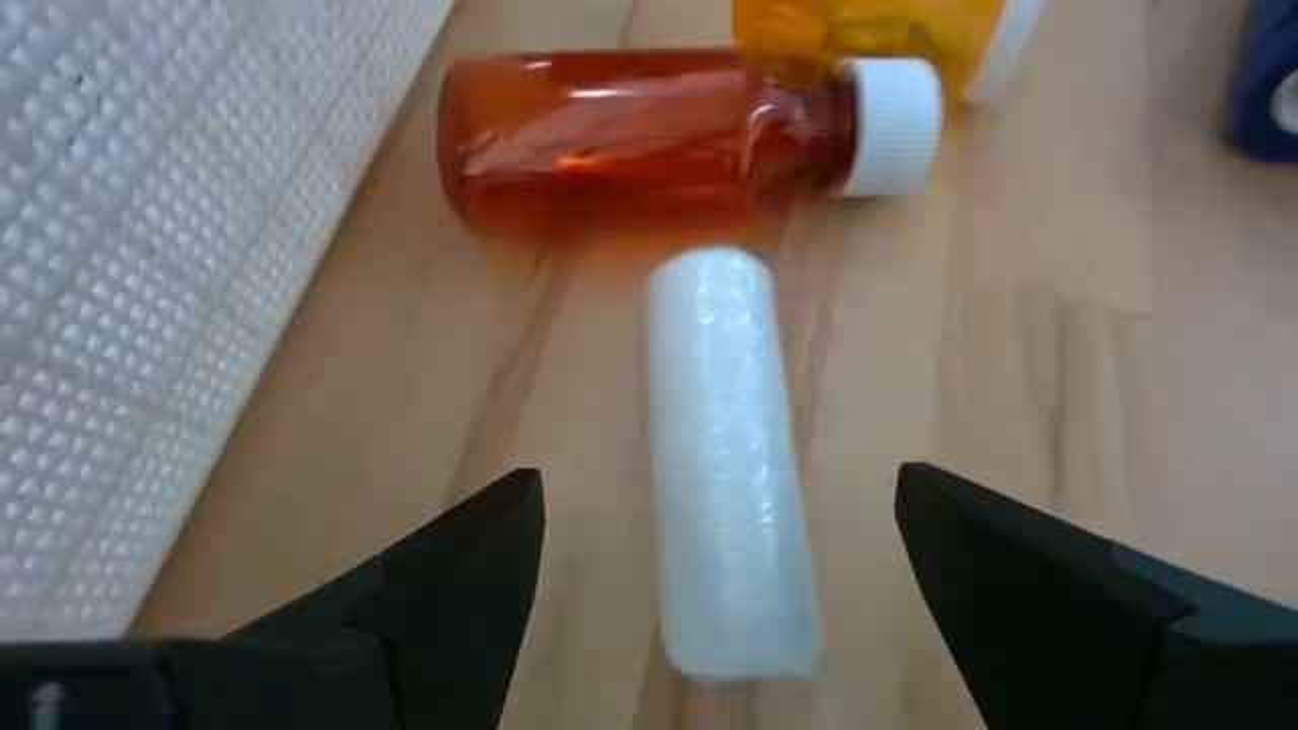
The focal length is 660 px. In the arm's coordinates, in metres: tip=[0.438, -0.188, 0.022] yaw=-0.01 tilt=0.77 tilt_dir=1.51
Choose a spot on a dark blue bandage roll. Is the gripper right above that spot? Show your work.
Dark blue bandage roll: pixel (1264, 94)
Spot straight below the gripper: (711, 492)
Offset right in the image ≈ 0.130 m
Offset up in the image ≈ 0.091 m
Image right, in the arm's axes = (cos(yaw), sin(yaw)) = (cos(-0.01), sin(-0.01)) = (1.000, -0.010)
Image up, in the arm's axes = (-sin(yaw), cos(yaw)) = (0.010, 1.000)
Move = offset right × image right + offset up × image up = 0.130 × (1.000, -0.010) + 0.091 × (0.010, 1.000) = (0.131, 0.090) m
Goal = tip + move = (0.438, -0.188) + (0.131, 0.090) = (0.569, -0.098) m
Distance to move = √(0.131² + 0.090²) = 0.159 m
Lined up (within 0.02 m)? 0.159 ≥ 0.02, so no
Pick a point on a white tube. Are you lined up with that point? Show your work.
White tube: pixel (737, 587)
Spot straight below the gripper: (711, 492)
Offset right in the image ≈ 0.004 m
Offset up in the image ≈ -0.015 m
Image right, in the arm's axes = (cos(yaw), sin(yaw)) = (cos(-0.01), sin(-0.01)) = (1.000, -0.010)
Image up, in the arm's axes = (-sin(yaw), cos(yaw)) = (0.010, 1.000)
Move = offset right × image right + offset up × image up = 0.004 × (1.000, -0.010) + (-0.015) × (0.010, 1.000) = (0.004, -0.015) m
Goal = tip + move = (0.438, -0.188) + (0.004, -0.015) = (0.442, -0.203) m
Distance to move = √(0.004² + (-0.015)²) = 0.016 m
Lined up (within 0.02 m)? 0.016 < 0.02, so yes
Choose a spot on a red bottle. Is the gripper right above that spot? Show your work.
Red bottle: pixel (623, 138)
Spot straight below the gripper: (711, 492)
Offset right in the image ≈ -0.016 m
Offset up in the image ≈ 0.075 m
Image right, in the arm's axes = (cos(yaw), sin(yaw)) = (cos(-0.01), sin(-0.01)) = (1.000, -0.010)
Image up, in the arm's axes = (-sin(yaw), cos(yaw)) = (0.010, 1.000)
Move = offset right × image right + offset up × image up = -0.016 × (1.000, -0.010) + 0.075 × (0.010, 1.000) = (-0.015, 0.075) m
Goal = tip + move = (0.438, -0.188) + (-0.015, 0.075) = (0.423, -0.113) m
Distance to move = √((-0.015)² + 0.075²) = 0.076 m
Lined up (within 0.02 m)? 0.076 ≥ 0.02, so no
